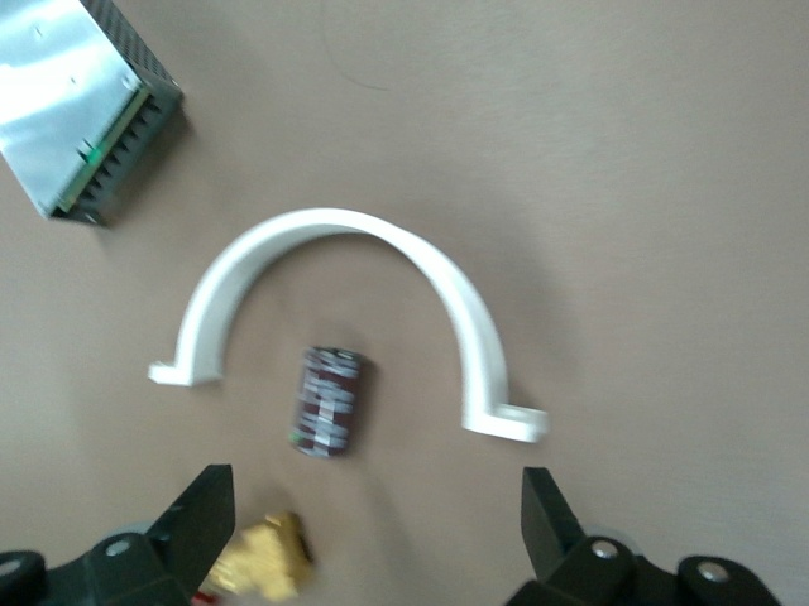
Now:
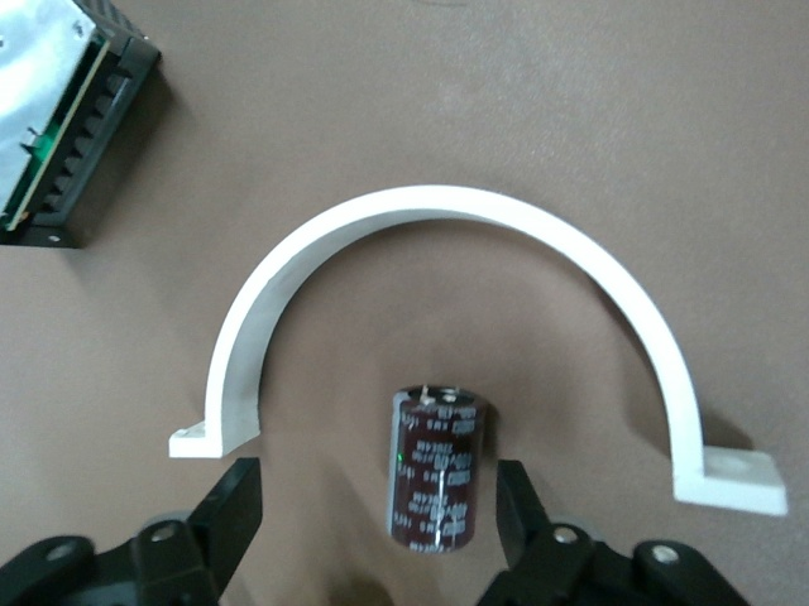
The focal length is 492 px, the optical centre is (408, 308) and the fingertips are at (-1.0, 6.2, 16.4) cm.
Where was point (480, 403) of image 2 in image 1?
[365, 361]
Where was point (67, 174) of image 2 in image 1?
[107, 175]
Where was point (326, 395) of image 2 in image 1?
[270, 349]
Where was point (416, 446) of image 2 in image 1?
[314, 382]
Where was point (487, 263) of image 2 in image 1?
[384, 266]
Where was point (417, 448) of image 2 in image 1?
[315, 384]
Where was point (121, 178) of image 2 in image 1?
[145, 181]
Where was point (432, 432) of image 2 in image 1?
[327, 374]
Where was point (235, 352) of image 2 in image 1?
[206, 314]
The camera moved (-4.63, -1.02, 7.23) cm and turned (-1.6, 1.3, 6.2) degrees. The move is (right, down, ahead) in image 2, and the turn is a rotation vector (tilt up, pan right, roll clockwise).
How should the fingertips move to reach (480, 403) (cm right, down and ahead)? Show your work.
Match in image 1: (365, 361)
Lens distortion: small
With the camera's turn undone = (365, 361) rotated by (1.6, -1.3, -6.2) degrees = (359, 352)
Disparity in x = 359 - 480 = -121 px
Pixels from centre = 359 - 408 = -49 px
Depth = (focal length * move right - pixels from centre * move ahead) / disparity = (492 * (-4.63) - (-49) * 7.23) / (-121) = (-2277.96 - (-354.27)) / (-121) = -1923.69 / (-121) = 15.9 cm
Right of the camera = (x - centre x) * depth / focal length = (480 - 408) * 15.9 / 492 = 2.3 cm
Down from the camera = (y - centre y) * depth / focal length = (403 - 308) * 15.9 / 492 = 3.1 cm
Offset = (right, down, depth) - fingertips = (2.3, 3.1, 15.9) - (-1.0, 6.2, 16.4) = (3.3, -3.1, -0.5) cm
Between the fingers? no
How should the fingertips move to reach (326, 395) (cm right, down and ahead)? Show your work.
Match in image 1: (270, 349)
Lens distortion: small
With the camera's turn undone = (270, 349) rotated by (1.6, -1.3, -6.2) degrees = (263, 351)
Disparity in x = 263 - 326 = -63 px
Pixels from centre = 263 - 408 = -145 px
Depth = (focal length * move right - pixels from centre * move ahead) / disparity = (492 * (-4.63) - (-145) * 7.23) / (-63) = (-2277.96 - (-1048.35)) / (-63) = -1229.61 / (-63) = 19.5 cm
Right of the camera = (x - centre x) * depth / focal length = (326 - 408) * 19.5 / 492 = -3.2 cm
Down from the camera = (y - centre y) * depth / focal length = (395 - 308) * 19.5 / 492 = 3.4 cm
Offset = (right, down, depth) - fingertips = (-3.2, 3.4, 19.5) - (-1.0, 6.2, 16.4) = (-2.2, -2.8, 3.1) cm
Between the fingers? no
